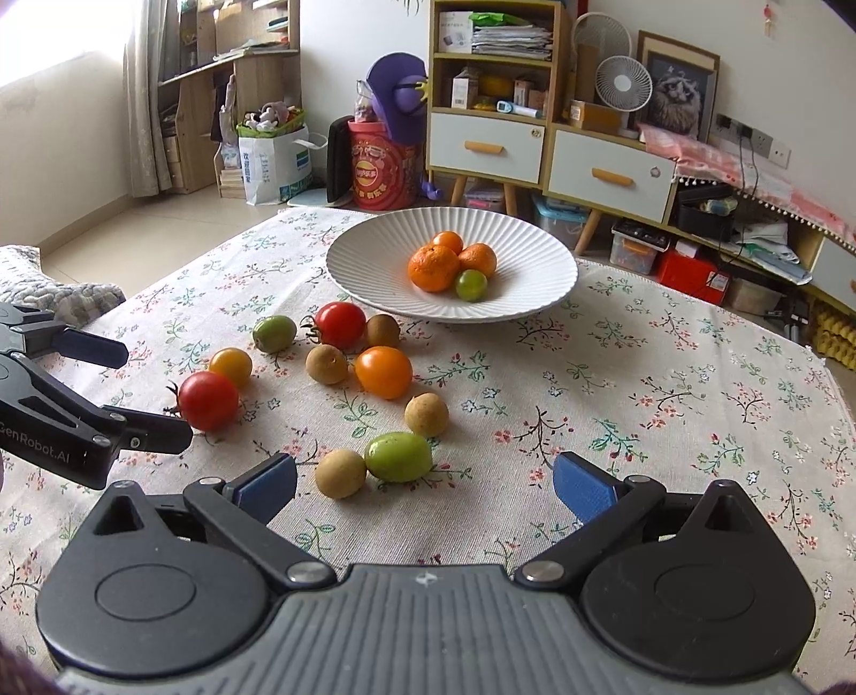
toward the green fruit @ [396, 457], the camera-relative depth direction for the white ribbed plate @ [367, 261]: closer
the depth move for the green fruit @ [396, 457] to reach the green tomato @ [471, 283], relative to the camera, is farther
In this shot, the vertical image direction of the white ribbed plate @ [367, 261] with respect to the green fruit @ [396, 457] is up.
